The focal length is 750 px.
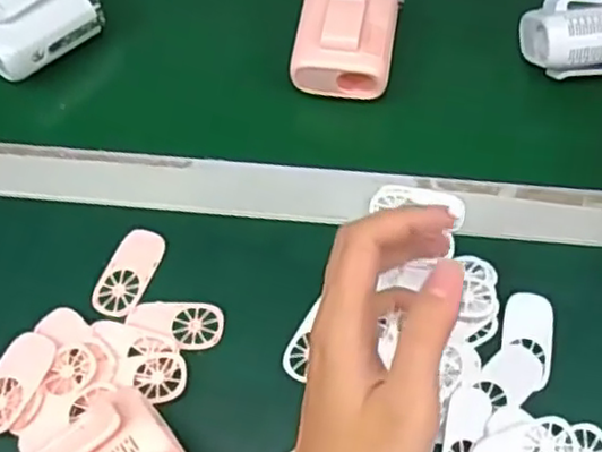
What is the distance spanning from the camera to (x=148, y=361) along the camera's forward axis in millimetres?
448

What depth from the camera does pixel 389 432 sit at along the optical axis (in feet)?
1.015

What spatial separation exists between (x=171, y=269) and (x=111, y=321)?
4.7 cm

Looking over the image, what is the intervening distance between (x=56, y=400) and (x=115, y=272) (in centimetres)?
8.3

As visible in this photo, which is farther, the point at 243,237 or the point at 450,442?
the point at 243,237

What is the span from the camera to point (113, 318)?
18.34 inches

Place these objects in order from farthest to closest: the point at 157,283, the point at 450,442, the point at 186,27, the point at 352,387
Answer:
the point at 186,27 > the point at 157,283 > the point at 450,442 > the point at 352,387

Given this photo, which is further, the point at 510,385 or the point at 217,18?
the point at 217,18

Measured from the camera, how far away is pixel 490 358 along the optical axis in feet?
1.429

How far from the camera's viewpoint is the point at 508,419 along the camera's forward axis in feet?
1.361

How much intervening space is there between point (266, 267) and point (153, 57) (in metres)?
0.227

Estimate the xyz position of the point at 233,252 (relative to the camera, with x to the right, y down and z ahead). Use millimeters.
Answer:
(-42, 16, 481)

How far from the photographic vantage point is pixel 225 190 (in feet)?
1.654

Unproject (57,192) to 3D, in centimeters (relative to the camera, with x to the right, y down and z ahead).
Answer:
(-16.4, -2.3, 52.1)

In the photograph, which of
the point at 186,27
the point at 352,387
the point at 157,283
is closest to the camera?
the point at 352,387

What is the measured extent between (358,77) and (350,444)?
0.894ft

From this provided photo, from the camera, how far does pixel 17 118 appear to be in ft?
2.049

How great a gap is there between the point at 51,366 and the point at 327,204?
0.191 m

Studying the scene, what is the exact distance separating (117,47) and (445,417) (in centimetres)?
38.7

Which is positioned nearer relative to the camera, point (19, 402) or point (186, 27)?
point (19, 402)

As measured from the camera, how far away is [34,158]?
523mm

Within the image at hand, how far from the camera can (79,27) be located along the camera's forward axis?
1.800 feet

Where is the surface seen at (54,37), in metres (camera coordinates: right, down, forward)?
(-0.174, -0.134, 0.542)
